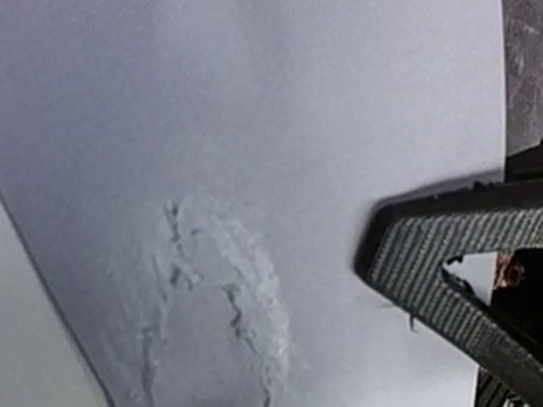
depth check: the spot at (190, 29) beyond the spot at (367, 257)?
no
Give me the depth of the spot at (39, 386). I need it in centimeters.
7.9
23 centimetres — is the spot at (257, 406) closer than that to the camera?
yes
From the camera, how far is the spot at (496, 382) (centimeters)?
34.7
